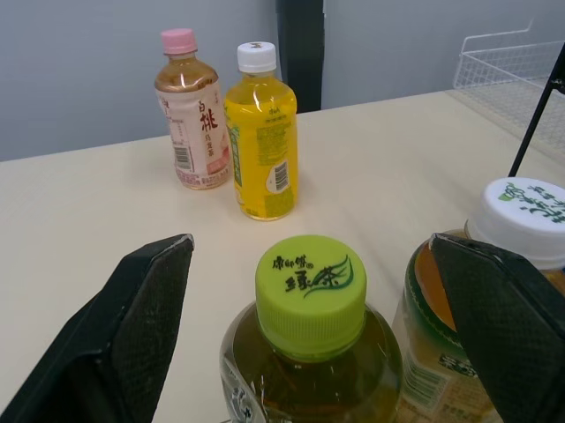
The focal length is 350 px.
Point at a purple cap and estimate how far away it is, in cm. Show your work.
Pixel: (179, 41)
Edge pixels: (162, 43), (194, 39)
Span in the image = √((194 − 162)² + (43 − 39)²) = 32 px
Actual span ≈ 2.8 cm
Distance = focal length × actual span / span in the image = 350 × 2.8 / 32 = 30.6 cm
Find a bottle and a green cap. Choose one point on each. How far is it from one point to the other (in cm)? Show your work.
Bottle: at (311, 356), depth ≈ 8.8 cm
Green cap: at (311, 278), depth ≈ 8.6 cm
Gap in the image plane ≈ 2.0 cm
Depth gap = 8.8 − 8.6 = 0.2 cm
Straight-line distance = √(gap in the image plane² + depth gap²) = √(2.0² + 0.2²) = 2.0 cm
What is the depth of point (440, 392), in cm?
13.8
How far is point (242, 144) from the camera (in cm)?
28.9
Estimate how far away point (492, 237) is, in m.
0.11
